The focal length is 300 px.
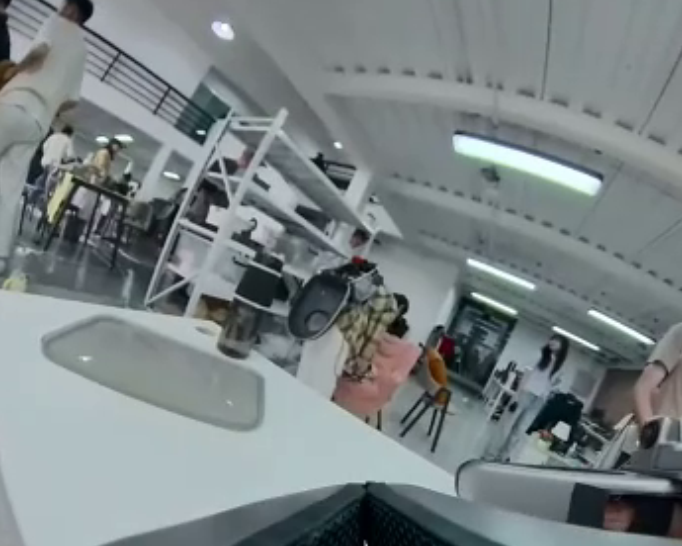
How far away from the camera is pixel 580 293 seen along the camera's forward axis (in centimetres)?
396.8

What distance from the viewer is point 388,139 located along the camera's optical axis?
348.4cm

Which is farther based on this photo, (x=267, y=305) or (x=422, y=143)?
(x=422, y=143)

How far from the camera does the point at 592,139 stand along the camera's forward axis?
1.626 m

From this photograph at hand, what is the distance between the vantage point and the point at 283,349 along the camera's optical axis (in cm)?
304.3

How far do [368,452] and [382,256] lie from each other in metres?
5.030

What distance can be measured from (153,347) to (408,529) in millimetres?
596

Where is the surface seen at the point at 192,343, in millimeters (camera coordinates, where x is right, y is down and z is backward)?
(-341, 150, -638)

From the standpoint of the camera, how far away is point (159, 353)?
0.508m

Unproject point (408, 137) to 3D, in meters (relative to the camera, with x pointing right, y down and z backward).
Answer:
(0.724, -1.537, -3.263)

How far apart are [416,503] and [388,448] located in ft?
1.776

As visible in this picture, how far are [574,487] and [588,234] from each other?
3.992 meters

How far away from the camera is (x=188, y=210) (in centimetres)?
233.2

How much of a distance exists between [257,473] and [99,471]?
0.181 meters

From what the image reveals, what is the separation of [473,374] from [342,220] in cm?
320.8

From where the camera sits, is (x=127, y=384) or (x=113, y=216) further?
(x=113, y=216)

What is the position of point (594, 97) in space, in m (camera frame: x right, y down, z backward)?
(1.612, -1.252, -1.520)

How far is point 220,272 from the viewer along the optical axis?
2193 mm

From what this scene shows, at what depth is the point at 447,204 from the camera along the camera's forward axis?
3.908 metres

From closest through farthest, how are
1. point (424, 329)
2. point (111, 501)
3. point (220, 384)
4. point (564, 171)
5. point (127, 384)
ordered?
point (111, 501)
point (127, 384)
point (220, 384)
point (564, 171)
point (424, 329)

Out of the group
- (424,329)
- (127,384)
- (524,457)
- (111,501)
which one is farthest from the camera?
(424,329)

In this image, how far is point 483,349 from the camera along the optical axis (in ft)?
14.591

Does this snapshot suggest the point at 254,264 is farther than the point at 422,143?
No
